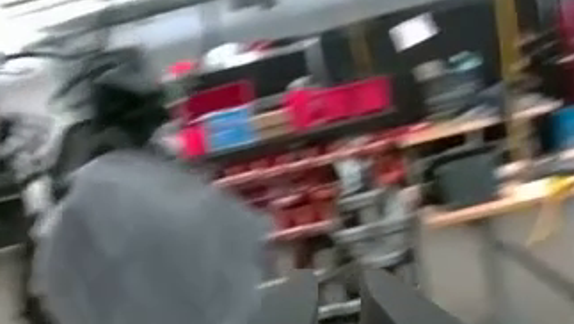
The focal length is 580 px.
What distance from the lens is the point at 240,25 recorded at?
4846mm

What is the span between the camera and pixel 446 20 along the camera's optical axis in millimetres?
4924

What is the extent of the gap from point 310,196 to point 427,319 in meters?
2.25

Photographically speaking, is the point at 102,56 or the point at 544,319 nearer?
the point at 102,56

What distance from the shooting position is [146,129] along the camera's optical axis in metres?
0.50

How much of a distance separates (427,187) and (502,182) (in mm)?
296

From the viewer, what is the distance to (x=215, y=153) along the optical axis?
229.5 centimetres

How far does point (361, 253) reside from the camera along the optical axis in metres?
2.27

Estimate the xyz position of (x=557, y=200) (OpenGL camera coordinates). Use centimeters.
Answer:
(102.1, -14.7, -216.2)

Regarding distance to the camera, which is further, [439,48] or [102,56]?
[439,48]

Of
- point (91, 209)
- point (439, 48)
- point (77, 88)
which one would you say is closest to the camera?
point (91, 209)

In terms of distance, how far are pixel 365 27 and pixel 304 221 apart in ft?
9.77

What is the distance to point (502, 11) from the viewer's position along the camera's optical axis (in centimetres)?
490.3

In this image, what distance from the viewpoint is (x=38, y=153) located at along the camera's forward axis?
1.585ft

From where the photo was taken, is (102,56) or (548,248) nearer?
(102,56)

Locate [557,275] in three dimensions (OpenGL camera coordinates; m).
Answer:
(1.610, -0.675, -3.382)

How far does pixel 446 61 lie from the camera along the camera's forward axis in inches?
195.11

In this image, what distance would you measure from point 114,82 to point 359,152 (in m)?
1.84

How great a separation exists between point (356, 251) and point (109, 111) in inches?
73.29

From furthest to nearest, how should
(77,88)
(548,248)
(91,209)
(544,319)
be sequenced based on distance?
(548,248) > (544,319) > (77,88) > (91,209)

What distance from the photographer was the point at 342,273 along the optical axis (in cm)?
236.4

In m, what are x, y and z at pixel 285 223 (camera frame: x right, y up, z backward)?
(-0.008, -0.255, -2.348)

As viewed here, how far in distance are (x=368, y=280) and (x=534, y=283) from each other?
3600 mm
